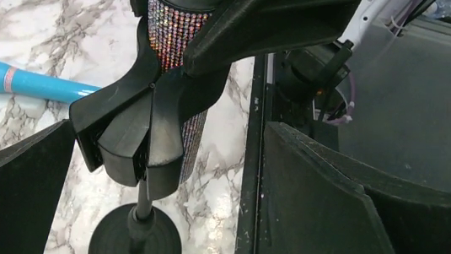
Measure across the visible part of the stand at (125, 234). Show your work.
True size ≈ 10.4 cm
Endpoints: (93, 234), (179, 234)
Size in the image = 179 - 93 = 86 px
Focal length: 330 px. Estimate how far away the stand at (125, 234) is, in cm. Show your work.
Distance = focal length · true size / size in the image = 330 · 10.4 / 86 = 39.9 cm
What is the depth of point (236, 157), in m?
0.495
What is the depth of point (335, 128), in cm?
55.6
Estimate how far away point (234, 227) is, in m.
0.434
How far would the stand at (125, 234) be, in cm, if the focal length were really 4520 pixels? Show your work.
Distance = focal length · true size / size in the image = 4520 · 10.4 / 86 = 546.6 cm
